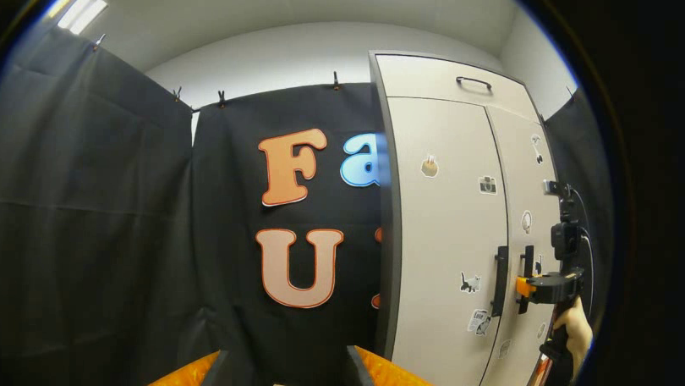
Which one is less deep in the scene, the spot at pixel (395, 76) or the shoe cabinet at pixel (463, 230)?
the shoe cabinet at pixel (463, 230)

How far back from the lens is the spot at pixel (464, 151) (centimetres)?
51.0 cm

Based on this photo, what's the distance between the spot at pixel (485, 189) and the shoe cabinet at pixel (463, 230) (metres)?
0.110 m

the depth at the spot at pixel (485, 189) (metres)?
0.494 m

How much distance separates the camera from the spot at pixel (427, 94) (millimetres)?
543 mm

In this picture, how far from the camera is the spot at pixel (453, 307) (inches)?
17.5 in

